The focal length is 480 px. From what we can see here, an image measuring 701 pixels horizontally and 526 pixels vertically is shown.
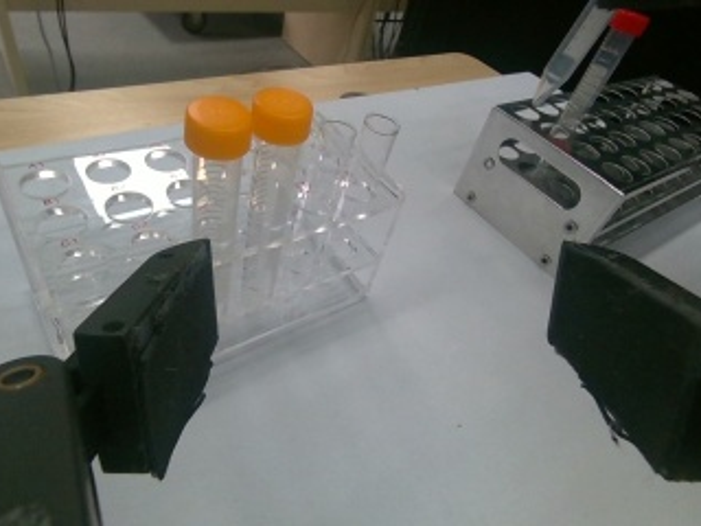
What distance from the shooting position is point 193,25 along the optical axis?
6.910ft

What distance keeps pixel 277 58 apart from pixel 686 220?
2.013 meters

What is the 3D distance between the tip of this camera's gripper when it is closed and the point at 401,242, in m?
0.206

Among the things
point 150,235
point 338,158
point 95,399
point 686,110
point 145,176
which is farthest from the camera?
point 686,110

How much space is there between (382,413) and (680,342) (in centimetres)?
16.8

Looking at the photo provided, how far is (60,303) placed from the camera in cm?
14.5

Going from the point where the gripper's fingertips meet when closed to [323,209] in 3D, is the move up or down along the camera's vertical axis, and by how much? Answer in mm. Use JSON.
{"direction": "up", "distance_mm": 26}

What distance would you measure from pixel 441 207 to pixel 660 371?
28.7cm

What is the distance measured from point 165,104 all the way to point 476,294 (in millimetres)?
306

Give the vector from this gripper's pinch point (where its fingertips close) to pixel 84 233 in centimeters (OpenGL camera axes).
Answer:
(-10.2, 1.3, -5.6)

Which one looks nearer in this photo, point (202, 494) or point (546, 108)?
point (202, 494)

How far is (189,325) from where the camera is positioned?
0.079 metres

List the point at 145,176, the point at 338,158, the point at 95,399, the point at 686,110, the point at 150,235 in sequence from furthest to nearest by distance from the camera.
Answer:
the point at 686,110
the point at 338,158
the point at 145,176
the point at 150,235
the point at 95,399

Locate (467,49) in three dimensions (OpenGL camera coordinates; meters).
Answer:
(0.321, 0.586, -1.312)

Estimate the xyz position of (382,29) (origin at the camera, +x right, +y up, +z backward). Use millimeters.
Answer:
(132, 975, -1987)

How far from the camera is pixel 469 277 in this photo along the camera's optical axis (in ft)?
1.003

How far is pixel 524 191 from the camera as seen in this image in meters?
0.321

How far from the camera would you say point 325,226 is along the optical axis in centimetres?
20.4

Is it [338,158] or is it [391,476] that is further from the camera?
[338,158]

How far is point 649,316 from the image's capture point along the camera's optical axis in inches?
2.94

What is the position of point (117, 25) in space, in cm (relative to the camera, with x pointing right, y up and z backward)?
(-100.7, 102.6, -200.4)

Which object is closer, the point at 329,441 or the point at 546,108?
the point at 329,441

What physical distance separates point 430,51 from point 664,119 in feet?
3.853

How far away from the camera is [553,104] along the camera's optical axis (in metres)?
0.341

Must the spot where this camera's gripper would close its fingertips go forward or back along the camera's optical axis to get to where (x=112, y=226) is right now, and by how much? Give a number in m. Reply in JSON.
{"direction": "forward", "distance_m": 0.061}

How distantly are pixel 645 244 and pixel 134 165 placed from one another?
370 mm

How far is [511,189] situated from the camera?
32.8 cm
